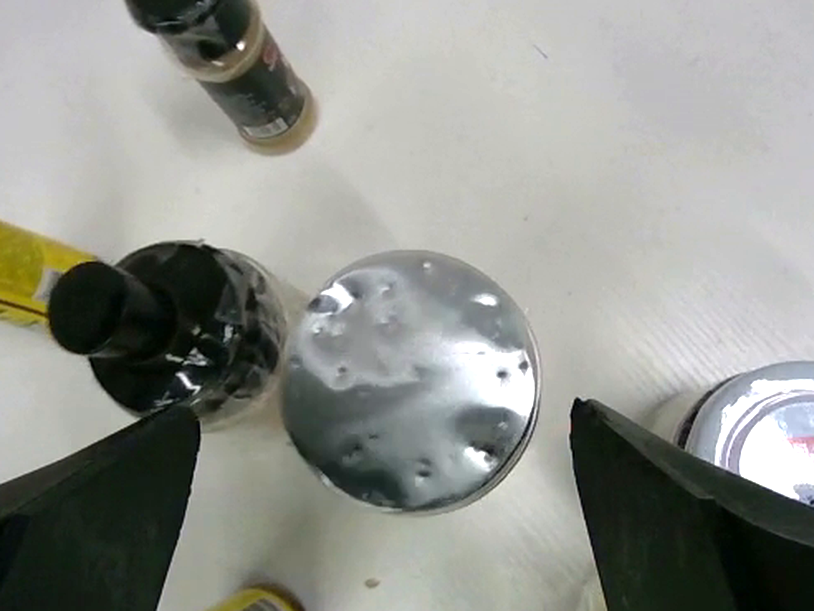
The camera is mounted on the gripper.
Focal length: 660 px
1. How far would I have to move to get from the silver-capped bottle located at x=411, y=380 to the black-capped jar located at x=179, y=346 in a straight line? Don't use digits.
Eight centimetres.
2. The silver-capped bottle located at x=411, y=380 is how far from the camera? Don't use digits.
Fourteen centimetres.
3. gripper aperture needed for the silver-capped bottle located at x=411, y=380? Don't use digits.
Five centimetres.
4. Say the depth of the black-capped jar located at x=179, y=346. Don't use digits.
Eighteen centimetres.
